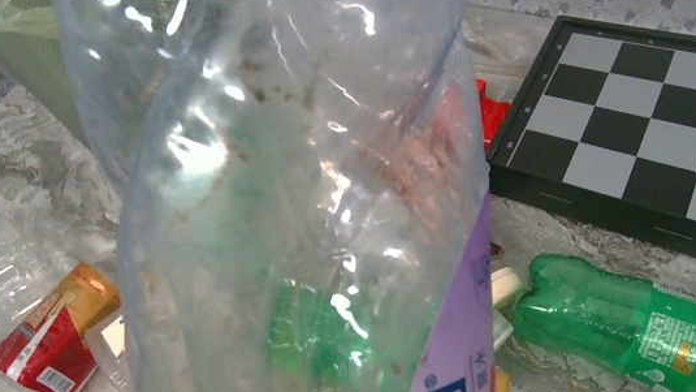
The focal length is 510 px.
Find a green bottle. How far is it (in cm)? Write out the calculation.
Location: (681, 344)
Edges: (626, 376), (656, 284)
Size in the image = √((656 - 626)² + (376 - 284)²) = 97 px
Actual size ≈ 5.5 cm
Distance = focal length · actual size / size in the image = 510 · 5.5 / 97 = 28.9 cm
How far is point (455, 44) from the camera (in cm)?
7.0
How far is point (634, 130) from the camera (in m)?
0.372
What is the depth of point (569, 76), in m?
0.414
